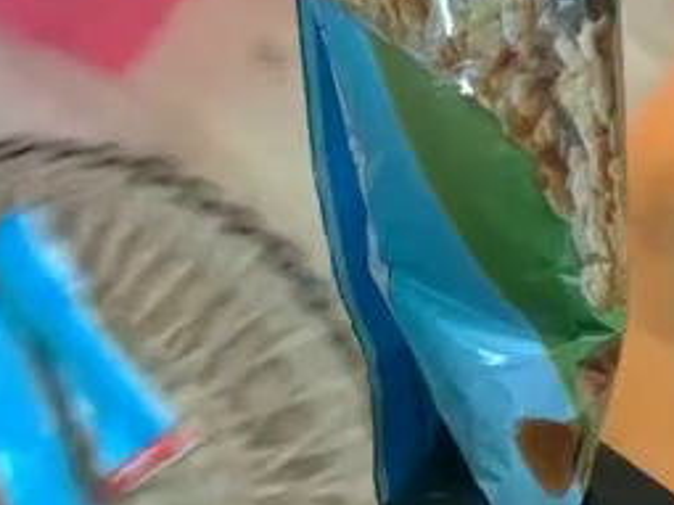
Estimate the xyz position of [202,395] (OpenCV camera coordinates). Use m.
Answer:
(-0.053, 0.058, 0.353)

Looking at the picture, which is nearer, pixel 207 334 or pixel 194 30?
pixel 207 334

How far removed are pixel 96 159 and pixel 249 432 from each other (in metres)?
0.137

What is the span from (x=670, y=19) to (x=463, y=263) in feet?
0.937

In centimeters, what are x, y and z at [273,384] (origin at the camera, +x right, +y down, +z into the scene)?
(-2.4, 5.3, 34.4)

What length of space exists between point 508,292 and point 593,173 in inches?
0.56

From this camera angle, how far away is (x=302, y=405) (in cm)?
33.9

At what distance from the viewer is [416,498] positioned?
0.081 meters

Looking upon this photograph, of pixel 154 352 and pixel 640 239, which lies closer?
pixel 640 239

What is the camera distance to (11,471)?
0.338 meters

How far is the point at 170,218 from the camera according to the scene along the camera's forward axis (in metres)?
0.372

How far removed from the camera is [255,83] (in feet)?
1.237

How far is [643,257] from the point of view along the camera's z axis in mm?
313

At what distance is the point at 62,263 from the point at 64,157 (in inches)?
2.18

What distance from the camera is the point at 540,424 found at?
0.263 ft

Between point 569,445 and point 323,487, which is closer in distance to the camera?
point 569,445

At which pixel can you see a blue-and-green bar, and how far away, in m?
(471, 120), 0.081 m

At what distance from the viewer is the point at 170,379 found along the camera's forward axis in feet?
1.172
